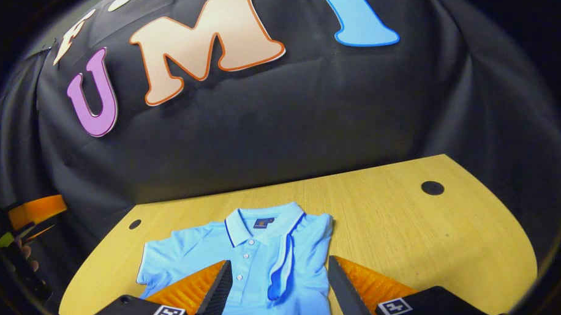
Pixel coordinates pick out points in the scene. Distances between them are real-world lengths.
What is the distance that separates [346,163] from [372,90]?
0.222 m

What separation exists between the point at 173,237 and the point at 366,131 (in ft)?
1.780

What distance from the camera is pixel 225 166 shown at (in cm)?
48.9

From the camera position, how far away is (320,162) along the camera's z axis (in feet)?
1.589

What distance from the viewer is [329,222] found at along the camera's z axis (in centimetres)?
29.9

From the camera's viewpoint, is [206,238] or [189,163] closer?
[206,238]

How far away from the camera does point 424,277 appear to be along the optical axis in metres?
0.159

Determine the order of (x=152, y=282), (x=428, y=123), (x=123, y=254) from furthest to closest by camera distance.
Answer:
(x=428, y=123) → (x=123, y=254) → (x=152, y=282)

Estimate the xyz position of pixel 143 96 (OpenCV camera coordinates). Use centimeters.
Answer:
(-34.8, -19.1, 39.1)

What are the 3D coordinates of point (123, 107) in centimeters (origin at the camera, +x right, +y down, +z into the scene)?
(-42.6, -17.4, 39.0)

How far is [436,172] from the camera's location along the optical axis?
372mm

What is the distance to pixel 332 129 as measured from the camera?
0.443 m

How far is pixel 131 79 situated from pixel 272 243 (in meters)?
0.568

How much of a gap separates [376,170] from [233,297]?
451 mm

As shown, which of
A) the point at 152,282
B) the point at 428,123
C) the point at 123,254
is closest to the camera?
the point at 152,282

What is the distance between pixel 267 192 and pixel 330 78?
348mm

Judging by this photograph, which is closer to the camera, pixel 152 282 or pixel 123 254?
pixel 152 282

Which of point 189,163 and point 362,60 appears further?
point 189,163

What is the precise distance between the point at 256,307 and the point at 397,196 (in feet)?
1.146

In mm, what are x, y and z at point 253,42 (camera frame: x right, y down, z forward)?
(-56, -289, 355)

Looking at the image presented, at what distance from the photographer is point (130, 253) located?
1.105 ft

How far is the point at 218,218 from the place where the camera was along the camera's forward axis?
0.428m

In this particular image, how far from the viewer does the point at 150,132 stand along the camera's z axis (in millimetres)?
442
